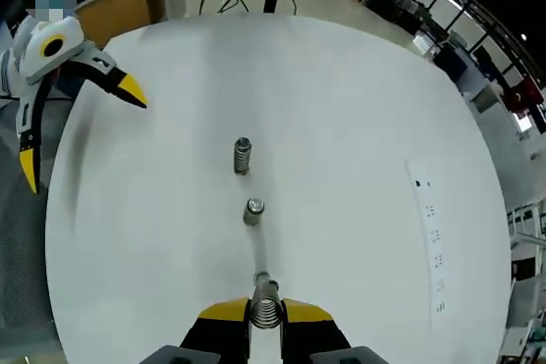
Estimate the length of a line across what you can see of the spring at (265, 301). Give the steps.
Actual span ~ 1.7 cm
Edge pixels: (251, 301), (280, 301)
Span in pixels = 280 - 251 = 29 px
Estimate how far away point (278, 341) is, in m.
0.191
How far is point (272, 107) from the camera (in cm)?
25.9
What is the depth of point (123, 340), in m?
0.166
